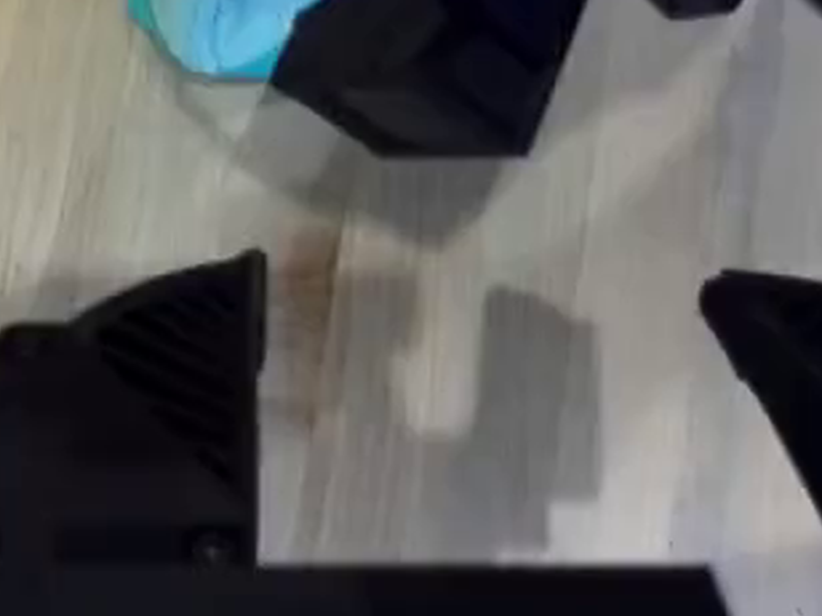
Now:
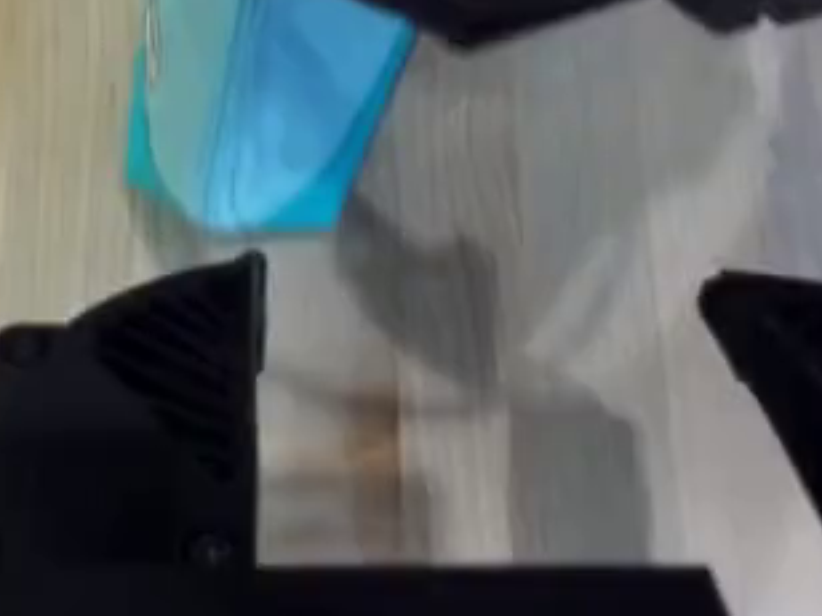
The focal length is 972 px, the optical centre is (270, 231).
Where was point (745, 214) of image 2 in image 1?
[689, 122]
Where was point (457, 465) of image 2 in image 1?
[380, 303]
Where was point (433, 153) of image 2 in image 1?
hidden
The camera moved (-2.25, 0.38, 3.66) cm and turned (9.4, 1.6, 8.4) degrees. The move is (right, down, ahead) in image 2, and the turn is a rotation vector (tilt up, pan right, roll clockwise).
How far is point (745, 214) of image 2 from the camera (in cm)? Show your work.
In image 1: (689, 122)
Lens distortion: small
Corrected for the turn = (689, 122) rotated by (-9.4, -1.6, -8.4) degrees = (645, 225)
Shift in x = 645 − 745 = -100 px
Pixels from centre = 645 − 270 = 375 px
Depth = (focal length × move right − pixels from centre × move ahead) ÷ shift = (972 × (-2.25) − 375 × 3.66) ÷ (-100) = (-2187 − 1372.5) ÷ (-100) = -3559.5 ÷ (-100) = 35.6 cm
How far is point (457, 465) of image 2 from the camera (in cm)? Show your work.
In image 1: (380, 303)
Lens distortion: small
Corrected for the turn = (380, 303) rotated by (-9.4, -1.6, -8.4) degrees = (376, 450)
Shift in x = 376 − 457 = -81 px
Pixels from centre = 376 − 270 = 106 px
Depth = (focal length × move right − pixels from centre × move ahead) ÷ shift = (972 × (-2.25) − 106 × 3.66) ÷ (-81) = (-2187 − 387.96) ÷ (-81) = -2574.96 ÷ (-81) = 31.8 cm
